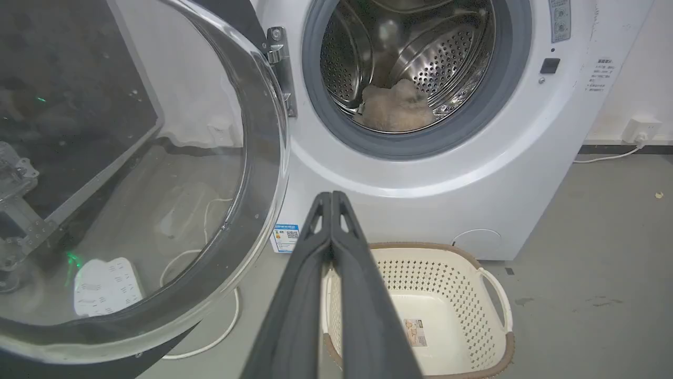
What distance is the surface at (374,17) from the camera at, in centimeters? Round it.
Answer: 67 cm.
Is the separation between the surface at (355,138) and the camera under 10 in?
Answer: No.
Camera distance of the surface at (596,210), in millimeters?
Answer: 763 mm.
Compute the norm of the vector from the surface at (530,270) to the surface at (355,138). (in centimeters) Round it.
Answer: 56 cm.
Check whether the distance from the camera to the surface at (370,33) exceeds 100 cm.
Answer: No.
